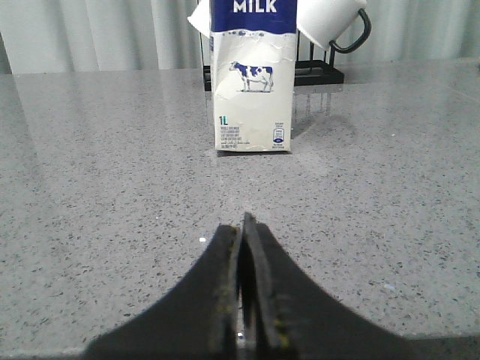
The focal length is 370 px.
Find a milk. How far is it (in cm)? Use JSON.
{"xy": [253, 31], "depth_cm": 31.4}
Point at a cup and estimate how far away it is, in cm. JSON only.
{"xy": [322, 19], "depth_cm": 53.6}
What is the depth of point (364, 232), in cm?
24.9
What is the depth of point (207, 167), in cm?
34.4
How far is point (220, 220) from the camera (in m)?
0.267
